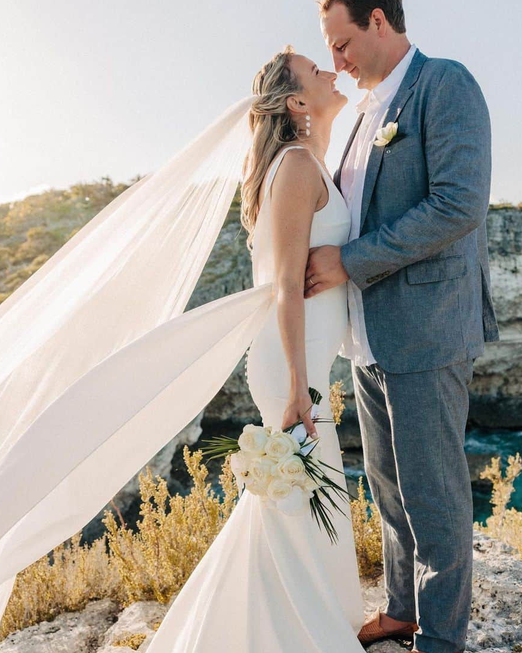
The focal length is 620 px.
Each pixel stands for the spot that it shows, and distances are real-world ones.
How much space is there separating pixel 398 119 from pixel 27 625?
343cm

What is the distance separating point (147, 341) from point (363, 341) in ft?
3.03

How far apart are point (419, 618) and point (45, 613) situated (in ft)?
7.79

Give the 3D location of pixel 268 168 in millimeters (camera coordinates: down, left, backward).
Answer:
(-644, -32, -2550)

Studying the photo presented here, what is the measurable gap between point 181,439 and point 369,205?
9322mm

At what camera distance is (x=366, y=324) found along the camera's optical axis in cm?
253

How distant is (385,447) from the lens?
2753 millimetres

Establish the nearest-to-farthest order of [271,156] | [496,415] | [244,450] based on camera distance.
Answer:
[244,450], [271,156], [496,415]

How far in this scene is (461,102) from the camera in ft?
7.59

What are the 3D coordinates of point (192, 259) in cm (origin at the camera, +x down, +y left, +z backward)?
(-30, 30, -279)

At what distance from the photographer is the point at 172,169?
2791mm

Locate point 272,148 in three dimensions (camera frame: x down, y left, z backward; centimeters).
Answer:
(-73, -5, -257)

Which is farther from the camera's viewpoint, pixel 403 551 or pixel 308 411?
pixel 403 551

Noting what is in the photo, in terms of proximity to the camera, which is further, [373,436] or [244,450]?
[373,436]

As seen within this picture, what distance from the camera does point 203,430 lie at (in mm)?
15494

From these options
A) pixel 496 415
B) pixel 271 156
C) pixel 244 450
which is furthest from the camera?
pixel 496 415

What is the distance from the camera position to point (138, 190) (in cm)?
280

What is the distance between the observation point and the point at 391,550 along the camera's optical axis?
2861mm

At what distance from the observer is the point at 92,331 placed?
2533 millimetres

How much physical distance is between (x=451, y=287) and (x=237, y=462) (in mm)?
1083

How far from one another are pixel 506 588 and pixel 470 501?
101 centimetres

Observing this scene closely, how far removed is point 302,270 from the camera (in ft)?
7.84

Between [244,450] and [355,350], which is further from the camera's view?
[355,350]
